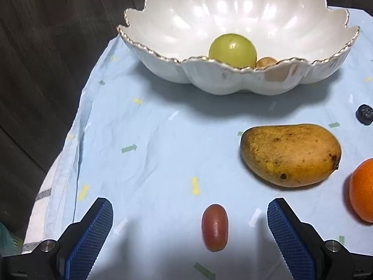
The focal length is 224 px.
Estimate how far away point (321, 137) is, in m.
0.13
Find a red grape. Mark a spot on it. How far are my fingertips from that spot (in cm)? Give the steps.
Where the fingertips would meet: pixel (190, 198), depth ≈ 13.1 cm
Red grape: pixel (214, 227), depth ≈ 13.1 cm
Ahead = object depth - fingertip depth = 13.1 - 13.1 = 0.0 cm
Right of the fingertips ≈ 1.5 cm
Down from the fingertips ≈ 1.9 cm
Straight-line distance = √(ahead² + right² + down²) = √(0.0² + 1.5² + 1.9²) = 2.4 cm
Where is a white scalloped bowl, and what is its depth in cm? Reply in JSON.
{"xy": [301, 13], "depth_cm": 26.5}
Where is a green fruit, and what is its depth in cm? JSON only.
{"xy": [232, 51], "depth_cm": 19.1}
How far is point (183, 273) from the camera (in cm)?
12.6
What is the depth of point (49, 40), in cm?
34.3
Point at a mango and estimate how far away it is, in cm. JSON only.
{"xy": [290, 155], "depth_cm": 13.4}
